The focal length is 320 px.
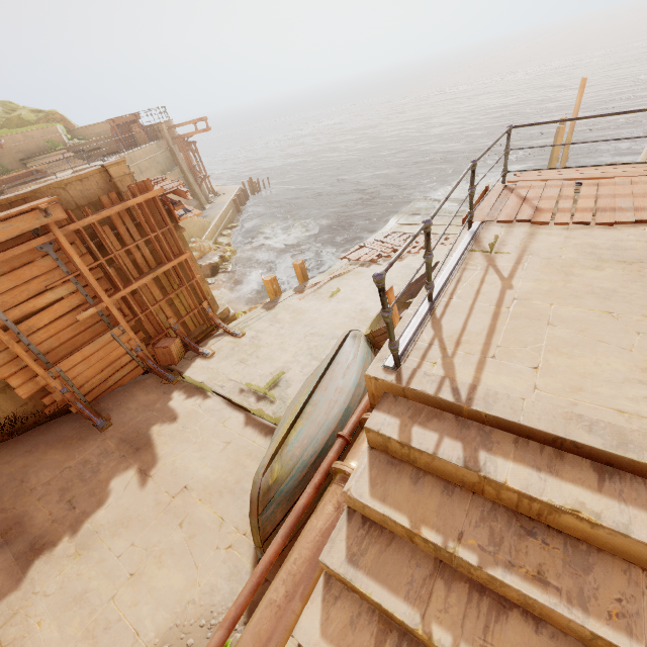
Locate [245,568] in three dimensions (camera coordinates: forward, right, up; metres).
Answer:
(4.87, -1.18, -3.69)

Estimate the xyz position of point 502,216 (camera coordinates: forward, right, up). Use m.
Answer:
(4.98, 2.76, 1.64)

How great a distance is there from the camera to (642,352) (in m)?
2.65

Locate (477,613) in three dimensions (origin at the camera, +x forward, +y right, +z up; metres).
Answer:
(2.15, 1.03, -1.93)

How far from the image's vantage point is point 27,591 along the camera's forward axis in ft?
16.3

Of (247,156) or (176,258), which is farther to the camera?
(247,156)

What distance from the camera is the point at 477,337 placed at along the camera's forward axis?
3170 millimetres

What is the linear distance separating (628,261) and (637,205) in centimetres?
149

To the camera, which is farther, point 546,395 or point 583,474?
point 546,395

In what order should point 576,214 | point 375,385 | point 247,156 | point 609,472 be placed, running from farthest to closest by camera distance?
point 247,156
point 576,214
point 375,385
point 609,472

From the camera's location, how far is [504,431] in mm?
2521

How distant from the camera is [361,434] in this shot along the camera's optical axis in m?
5.01

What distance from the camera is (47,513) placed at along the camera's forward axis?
19.7ft

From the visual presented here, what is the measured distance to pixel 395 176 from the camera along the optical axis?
33.4 m

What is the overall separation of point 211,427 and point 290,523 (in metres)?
3.71

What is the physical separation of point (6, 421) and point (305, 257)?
16.9 metres

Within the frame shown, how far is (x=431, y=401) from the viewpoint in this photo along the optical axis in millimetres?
2797

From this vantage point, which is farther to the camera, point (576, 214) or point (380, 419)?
point (576, 214)

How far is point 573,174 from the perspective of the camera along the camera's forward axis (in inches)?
223

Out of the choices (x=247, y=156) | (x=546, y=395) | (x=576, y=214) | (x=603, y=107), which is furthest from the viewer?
(x=247, y=156)

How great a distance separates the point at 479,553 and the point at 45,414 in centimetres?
974

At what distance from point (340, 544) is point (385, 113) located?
90.4 metres

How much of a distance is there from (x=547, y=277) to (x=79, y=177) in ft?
31.9
